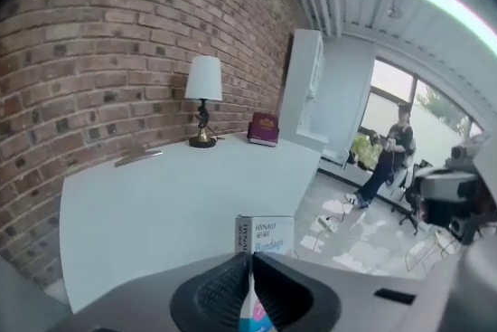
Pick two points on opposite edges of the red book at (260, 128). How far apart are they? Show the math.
Actual size ≈ 18.0 cm
Opposite edges: (248, 126), (278, 131)
Size in the image = √((278 - 248)² + (131 - 126)²) = 30 px
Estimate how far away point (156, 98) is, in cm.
43.6
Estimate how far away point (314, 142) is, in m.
1.345
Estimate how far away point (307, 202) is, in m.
1.641
